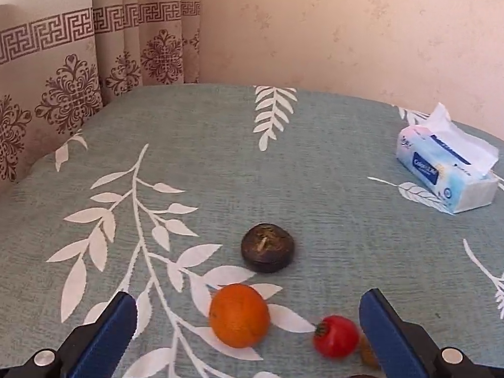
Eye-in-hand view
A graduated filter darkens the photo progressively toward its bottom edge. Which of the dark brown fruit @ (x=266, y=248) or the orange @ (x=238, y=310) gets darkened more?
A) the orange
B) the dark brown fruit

A

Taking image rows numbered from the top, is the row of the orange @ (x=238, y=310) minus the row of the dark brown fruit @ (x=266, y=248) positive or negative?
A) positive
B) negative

A

